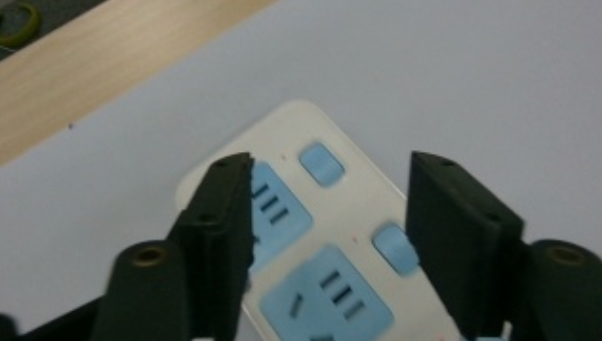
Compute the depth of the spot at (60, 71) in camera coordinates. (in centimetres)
27
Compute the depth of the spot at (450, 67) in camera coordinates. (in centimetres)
21
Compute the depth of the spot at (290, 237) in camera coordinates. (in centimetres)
15
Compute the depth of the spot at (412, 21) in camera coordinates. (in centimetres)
22
